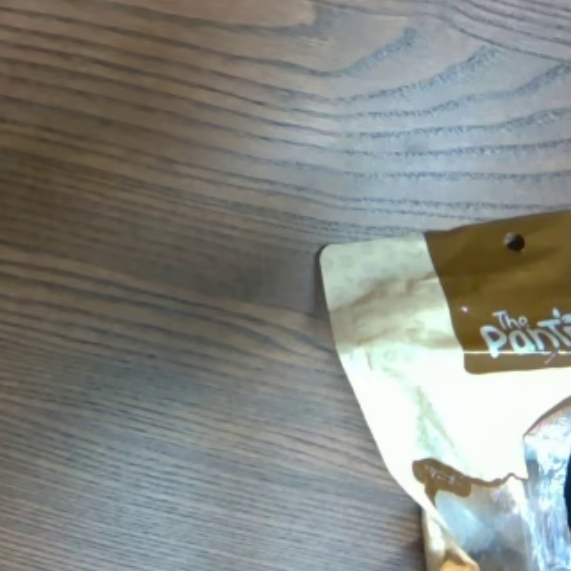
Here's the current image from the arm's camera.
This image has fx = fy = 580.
<question>which way to nudge the arm for the packet @ 520,323, left or right
A) left
B) right</question>
<answer>B)</answer>
